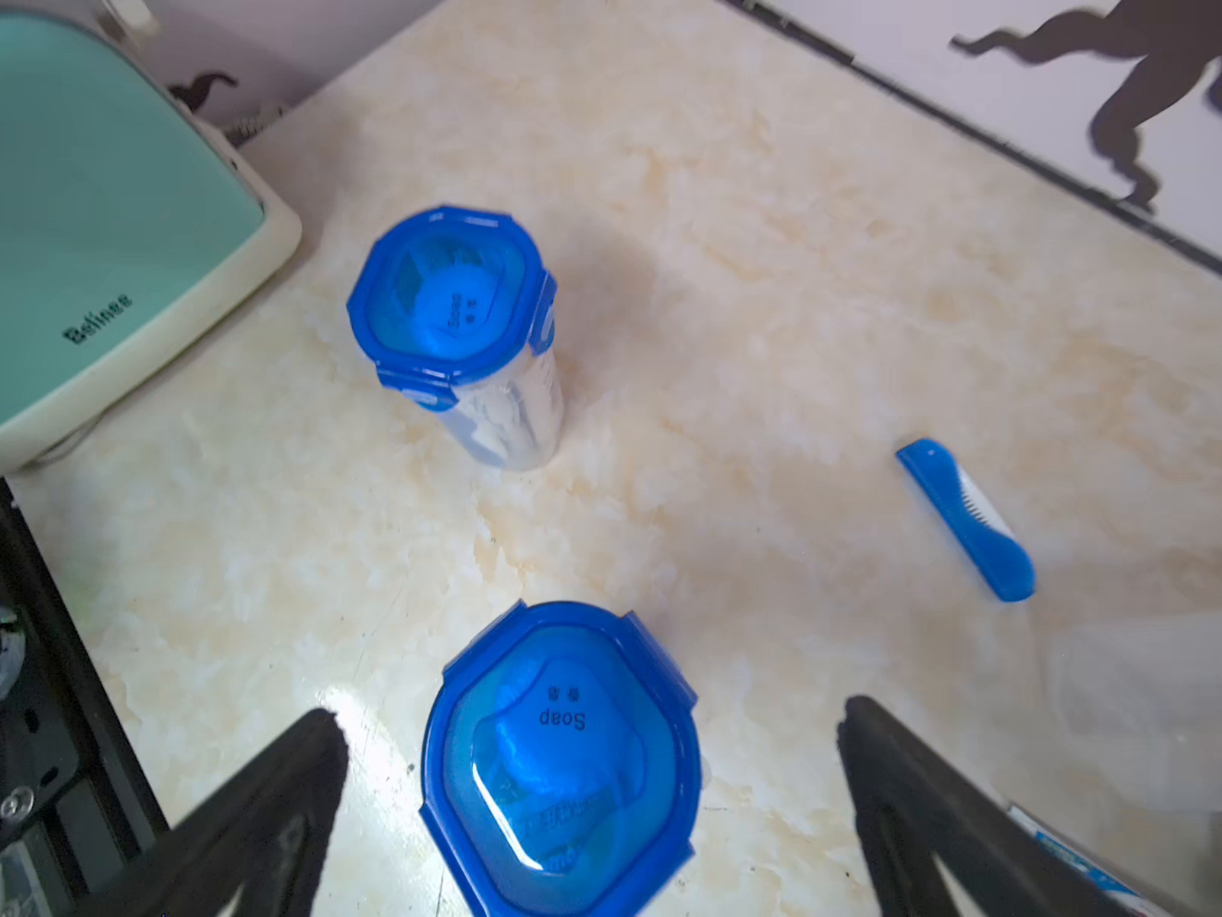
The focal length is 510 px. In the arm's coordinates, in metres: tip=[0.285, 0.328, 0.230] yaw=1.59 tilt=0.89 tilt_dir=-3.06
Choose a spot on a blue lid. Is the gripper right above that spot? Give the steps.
Blue lid: pixel (560, 756)
Going straight down, the gripper lands at: (610, 717)
Gap right in the picture ≈ -0.015 m
Gap up in the picture ≈ -0.011 m
Picture right, in the arm's axes = (cos(yaw), sin(yaw)) = (cos(1.59), sin(1.59)) = (-0.019, 1.000)
Picture up, in the arm's axes = (-sin(yaw), cos(yaw)) = (-1.000, -0.019)
Move = gap right × picture right + gap up × picture up = -0.015 × (-0.019, 1.000) + (-0.011) × (-1.000, -0.019) = (0.011, -0.015) m
Goal = tip + move = (0.285, 0.328) + (0.011, -0.015) = (0.296, 0.313) m
Length of the move = √(0.011² + (-0.015)²) = 0.019 m
Lined up (within 0.02 m)? 0.019 < 0.02, so yes
